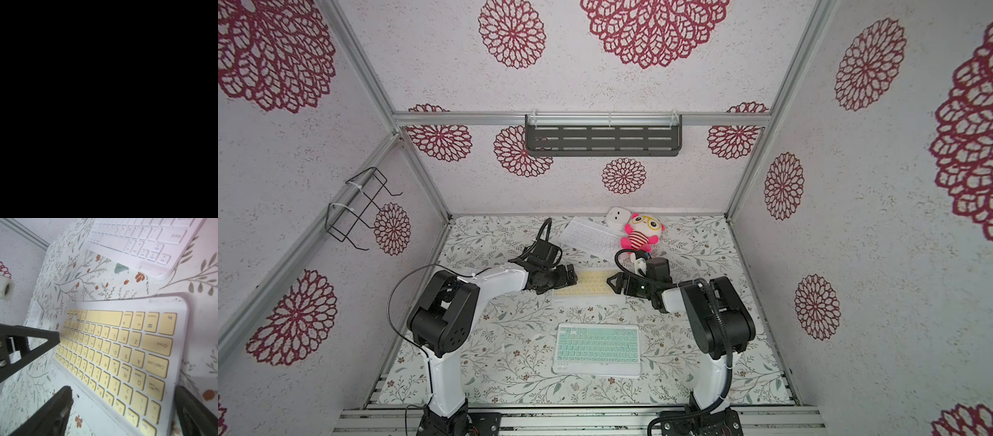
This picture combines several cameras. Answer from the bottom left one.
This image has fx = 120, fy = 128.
The along-axis distance from the fingertips to the yellow keypad at (120, 353) works out to 2.0 in.
